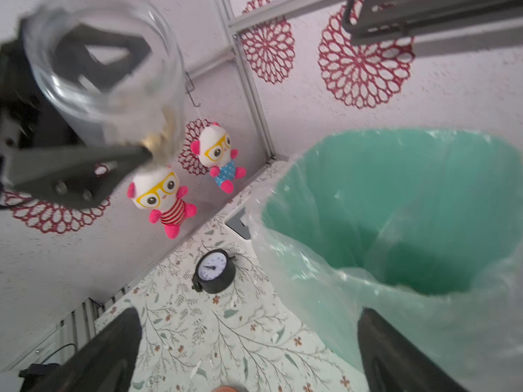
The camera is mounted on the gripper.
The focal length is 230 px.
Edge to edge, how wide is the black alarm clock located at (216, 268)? Approximately 0.094 m.
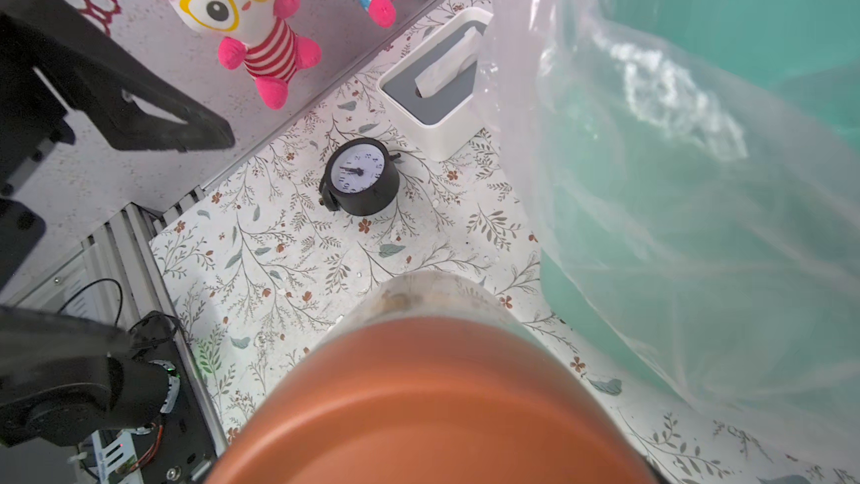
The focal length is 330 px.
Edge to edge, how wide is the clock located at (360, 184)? Approximately 0.095 m.
